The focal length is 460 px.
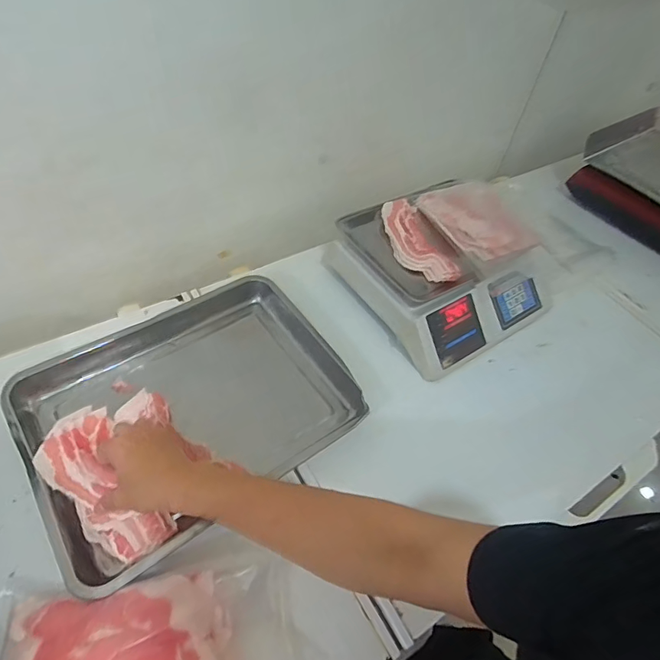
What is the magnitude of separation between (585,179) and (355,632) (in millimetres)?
1009

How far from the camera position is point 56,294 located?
2.642ft

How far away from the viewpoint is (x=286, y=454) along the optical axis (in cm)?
66.0

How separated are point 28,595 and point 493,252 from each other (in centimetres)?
83.7

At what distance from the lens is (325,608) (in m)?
0.555

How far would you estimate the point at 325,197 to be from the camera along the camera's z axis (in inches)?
38.97

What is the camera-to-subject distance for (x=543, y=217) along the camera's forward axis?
1.050 m

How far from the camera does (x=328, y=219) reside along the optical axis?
1010 mm

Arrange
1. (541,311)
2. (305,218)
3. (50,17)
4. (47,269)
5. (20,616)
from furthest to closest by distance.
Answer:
(305,218) > (541,311) > (47,269) > (50,17) > (20,616)

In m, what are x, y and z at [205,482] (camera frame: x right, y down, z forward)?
(-0.133, 0.163, 0.490)

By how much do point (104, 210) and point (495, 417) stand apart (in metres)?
0.783

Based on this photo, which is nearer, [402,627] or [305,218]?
[402,627]

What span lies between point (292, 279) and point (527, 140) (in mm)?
664

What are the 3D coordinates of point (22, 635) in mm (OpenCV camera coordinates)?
(-316, 313, 470)

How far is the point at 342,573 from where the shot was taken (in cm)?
44.2

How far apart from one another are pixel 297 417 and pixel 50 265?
0.492 meters

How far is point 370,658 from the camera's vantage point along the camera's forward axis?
1.745 feet

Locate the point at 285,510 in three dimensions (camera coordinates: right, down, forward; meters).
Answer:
(-0.044, 0.182, 0.461)

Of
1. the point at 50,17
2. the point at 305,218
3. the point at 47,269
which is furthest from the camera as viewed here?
the point at 305,218

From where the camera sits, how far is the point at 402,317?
758 mm

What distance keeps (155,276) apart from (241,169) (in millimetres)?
272

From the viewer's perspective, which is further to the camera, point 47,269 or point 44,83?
point 47,269
